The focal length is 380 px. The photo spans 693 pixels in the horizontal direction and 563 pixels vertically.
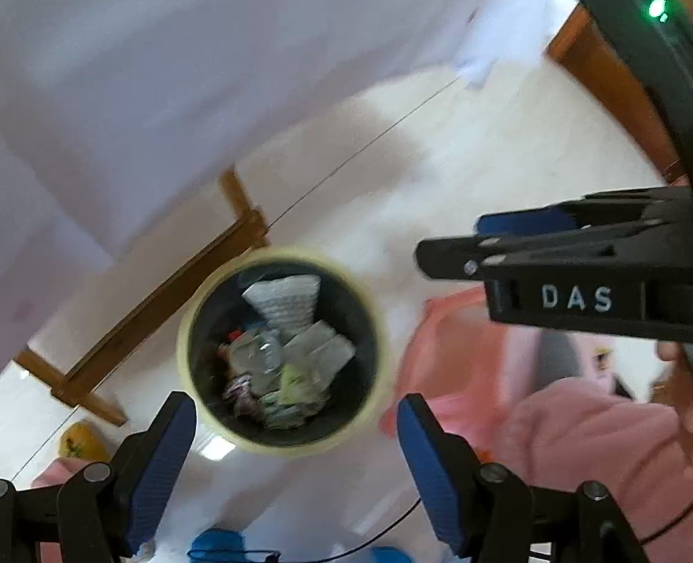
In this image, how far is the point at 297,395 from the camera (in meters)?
0.46

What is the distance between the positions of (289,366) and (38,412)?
524 mm

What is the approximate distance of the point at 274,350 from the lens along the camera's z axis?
47.2cm

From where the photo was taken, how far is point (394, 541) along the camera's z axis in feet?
1.79

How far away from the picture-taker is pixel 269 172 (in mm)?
733

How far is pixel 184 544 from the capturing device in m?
0.48

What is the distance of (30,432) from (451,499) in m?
0.78

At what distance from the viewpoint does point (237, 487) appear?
0.54 meters

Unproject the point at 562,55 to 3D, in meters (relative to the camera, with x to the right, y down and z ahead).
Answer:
(0.957, -0.963, 1.189)

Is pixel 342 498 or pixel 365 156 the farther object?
pixel 365 156

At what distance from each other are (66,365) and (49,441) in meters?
0.16

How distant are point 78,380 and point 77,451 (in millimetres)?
210

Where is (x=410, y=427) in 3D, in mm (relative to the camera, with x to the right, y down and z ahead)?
(19, 42, 101)

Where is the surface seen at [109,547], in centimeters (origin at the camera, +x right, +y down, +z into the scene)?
(-4.2, 4.9, 4.5)

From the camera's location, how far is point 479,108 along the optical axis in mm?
943

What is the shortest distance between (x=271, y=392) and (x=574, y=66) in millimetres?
1702

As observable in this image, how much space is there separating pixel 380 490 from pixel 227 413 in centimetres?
32.0

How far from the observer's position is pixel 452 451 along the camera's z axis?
85mm

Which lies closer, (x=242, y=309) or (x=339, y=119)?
(x=242, y=309)

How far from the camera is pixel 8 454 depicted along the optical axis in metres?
0.45

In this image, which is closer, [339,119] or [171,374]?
[171,374]
